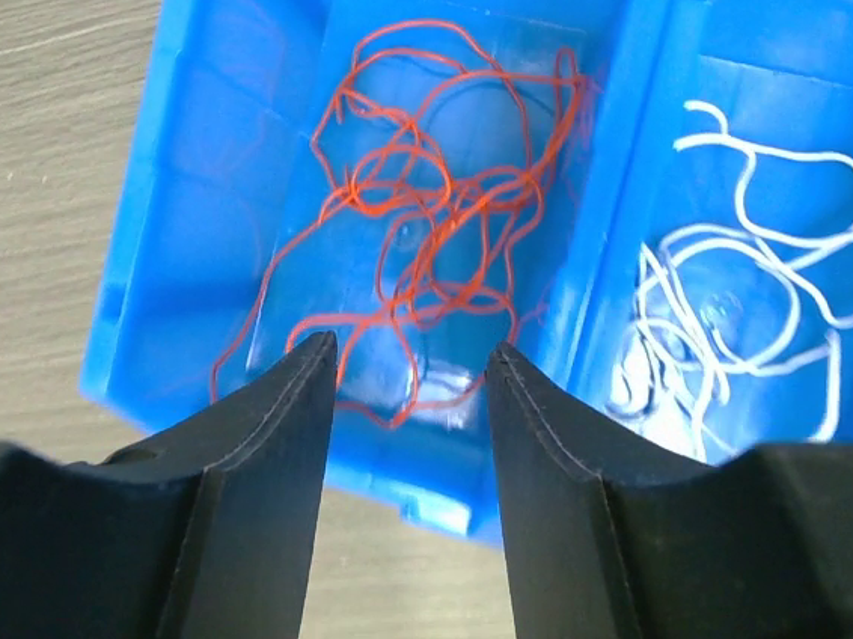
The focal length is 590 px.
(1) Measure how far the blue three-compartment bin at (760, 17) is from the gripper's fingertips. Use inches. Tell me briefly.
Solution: My estimate: 7.4 inches.
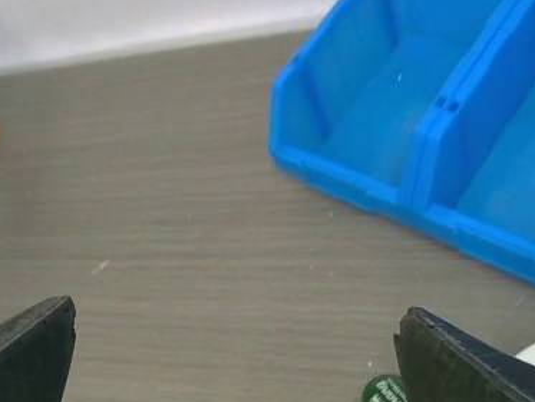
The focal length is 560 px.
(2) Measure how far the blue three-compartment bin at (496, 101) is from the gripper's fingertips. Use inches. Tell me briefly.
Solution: My estimate: 16.2 inches.
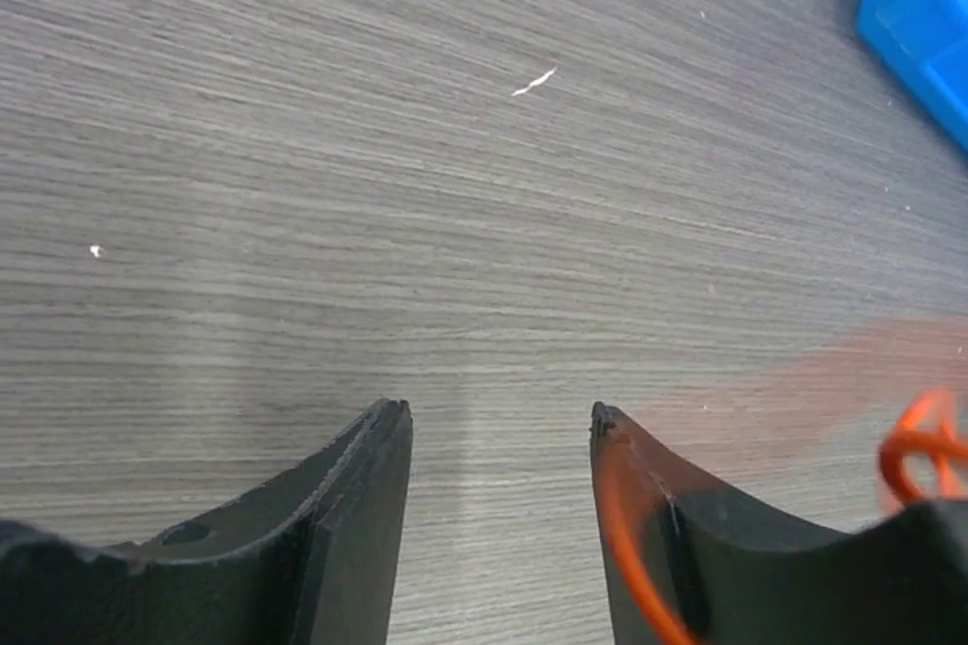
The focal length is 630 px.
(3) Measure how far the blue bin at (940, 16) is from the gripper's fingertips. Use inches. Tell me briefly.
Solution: My estimate: 13.3 inches.
